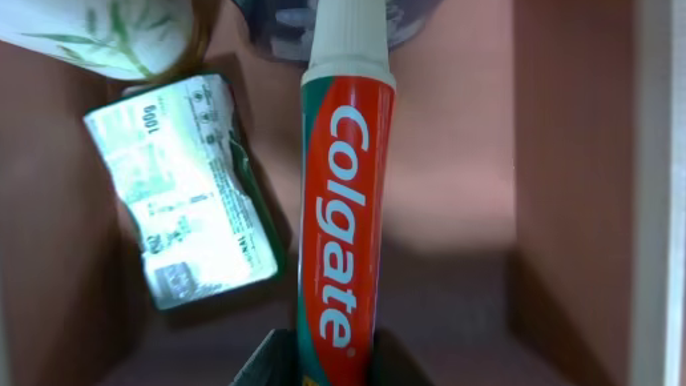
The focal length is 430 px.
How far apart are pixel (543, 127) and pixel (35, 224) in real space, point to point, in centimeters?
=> About 19.0 cm, straight-line.
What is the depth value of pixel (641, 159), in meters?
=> It's 0.124 m away.
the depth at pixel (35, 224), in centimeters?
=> 13.7 cm from the camera.
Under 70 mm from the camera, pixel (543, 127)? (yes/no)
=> No.
